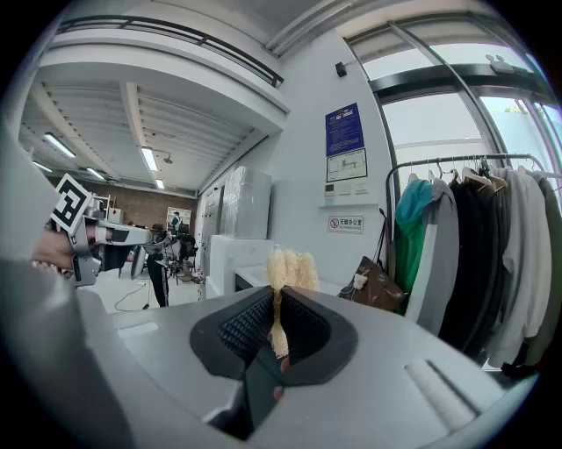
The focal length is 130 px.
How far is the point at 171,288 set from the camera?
6.973 ft

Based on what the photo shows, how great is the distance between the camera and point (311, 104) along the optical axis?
3.726ft

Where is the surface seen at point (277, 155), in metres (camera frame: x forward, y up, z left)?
(1.498, 0.810, 0.036)

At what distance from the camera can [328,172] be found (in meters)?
0.933

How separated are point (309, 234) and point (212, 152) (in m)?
2.719

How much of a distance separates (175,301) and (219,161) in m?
3.109

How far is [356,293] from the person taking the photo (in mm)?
608

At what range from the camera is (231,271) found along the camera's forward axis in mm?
1020

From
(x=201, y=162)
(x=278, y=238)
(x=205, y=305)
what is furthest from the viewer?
(x=201, y=162)

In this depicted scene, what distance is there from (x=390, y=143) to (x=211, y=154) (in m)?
3.131

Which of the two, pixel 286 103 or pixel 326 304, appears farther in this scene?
pixel 286 103

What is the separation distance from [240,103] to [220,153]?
66.90 inches

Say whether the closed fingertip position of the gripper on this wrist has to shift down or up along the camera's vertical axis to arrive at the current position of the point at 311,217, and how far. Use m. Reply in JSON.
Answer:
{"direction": "up", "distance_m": 0.090}

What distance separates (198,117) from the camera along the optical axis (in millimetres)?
1483

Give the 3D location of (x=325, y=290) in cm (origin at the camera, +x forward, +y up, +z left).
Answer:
(74.5, -42.6, -28.2)

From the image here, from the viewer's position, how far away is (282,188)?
1.358 meters

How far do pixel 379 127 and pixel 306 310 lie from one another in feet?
3.664

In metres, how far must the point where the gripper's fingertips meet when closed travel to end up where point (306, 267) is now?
0.034

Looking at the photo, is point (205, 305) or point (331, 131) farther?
point (331, 131)

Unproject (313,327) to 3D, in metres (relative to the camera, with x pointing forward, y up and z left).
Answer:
(0.066, -0.063, -0.020)

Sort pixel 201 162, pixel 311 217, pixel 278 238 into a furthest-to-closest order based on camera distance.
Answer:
pixel 201 162
pixel 278 238
pixel 311 217

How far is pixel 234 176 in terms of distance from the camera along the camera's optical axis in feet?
4.130

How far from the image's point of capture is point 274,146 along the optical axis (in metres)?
1.564

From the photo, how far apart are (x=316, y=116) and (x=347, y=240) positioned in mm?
1204

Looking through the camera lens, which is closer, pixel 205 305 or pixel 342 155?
pixel 205 305

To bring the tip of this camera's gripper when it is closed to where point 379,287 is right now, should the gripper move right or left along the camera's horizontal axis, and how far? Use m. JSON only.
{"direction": "right", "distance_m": 0.473}

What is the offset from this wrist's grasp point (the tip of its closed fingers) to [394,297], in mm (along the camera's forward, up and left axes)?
(292, -259, -481)
